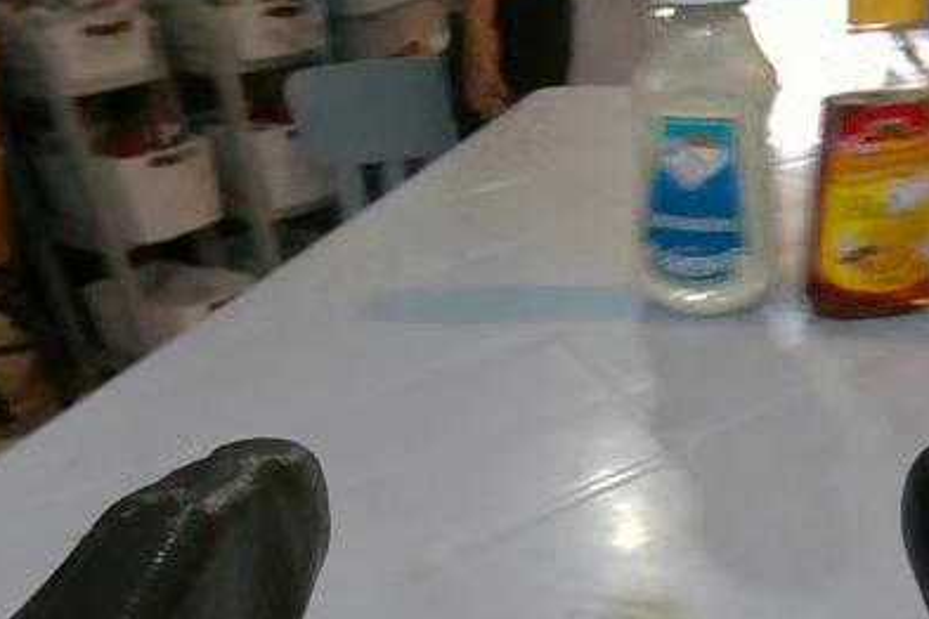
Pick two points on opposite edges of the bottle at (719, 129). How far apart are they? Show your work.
Real size ~ 4.9 cm
Opposite edges: (639, 129), (767, 129)
Size in pixels = 767 - 639 = 128 px
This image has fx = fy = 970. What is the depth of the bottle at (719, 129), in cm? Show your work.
Distance from the camera = focal length * real size / size in pixels = 970 * 4.9 / 128 = 37.1 cm
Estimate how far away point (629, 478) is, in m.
0.308
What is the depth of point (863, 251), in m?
0.374
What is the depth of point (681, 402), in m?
0.348
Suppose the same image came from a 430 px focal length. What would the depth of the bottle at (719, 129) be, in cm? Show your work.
Distance from the camera = focal length * real size / size in pixels = 430 * 4.9 / 128 = 16.5 cm
